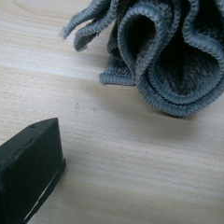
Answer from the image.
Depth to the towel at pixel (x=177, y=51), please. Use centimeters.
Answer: 9.8
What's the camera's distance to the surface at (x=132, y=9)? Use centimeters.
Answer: 7.2
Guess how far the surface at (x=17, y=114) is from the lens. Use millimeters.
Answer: 116
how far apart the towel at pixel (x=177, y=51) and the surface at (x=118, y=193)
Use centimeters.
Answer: 7.4
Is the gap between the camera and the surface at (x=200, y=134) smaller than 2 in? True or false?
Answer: False
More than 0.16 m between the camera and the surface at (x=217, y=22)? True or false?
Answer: False
